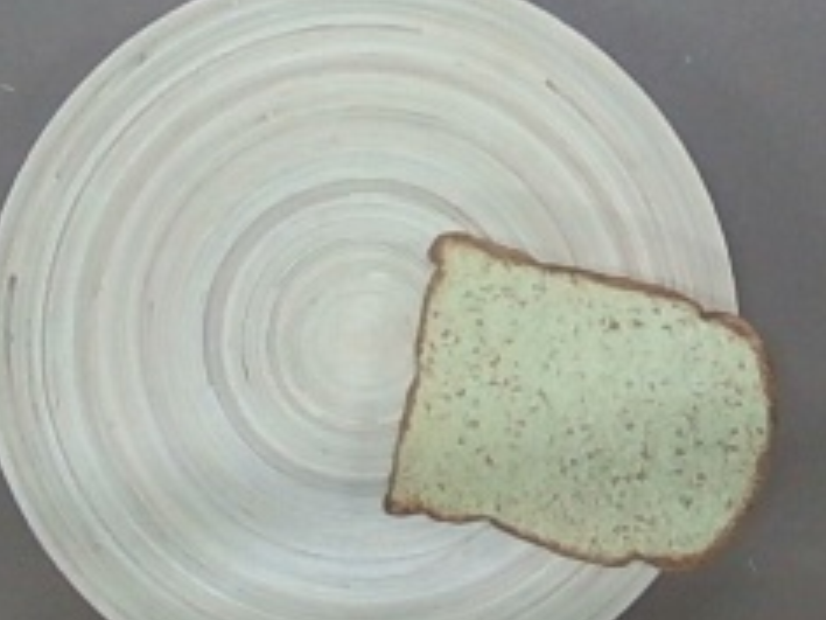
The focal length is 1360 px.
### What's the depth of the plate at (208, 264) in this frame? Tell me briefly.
The plate at (208, 264) lies at roughly 55.8 centimetres from the camera.

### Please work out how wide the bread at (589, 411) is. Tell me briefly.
The bread at (589, 411) measures 13.9 centimetres across.

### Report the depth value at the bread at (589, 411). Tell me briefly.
Measured from the camera, the bread at (589, 411) is 52.6 centimetres away.

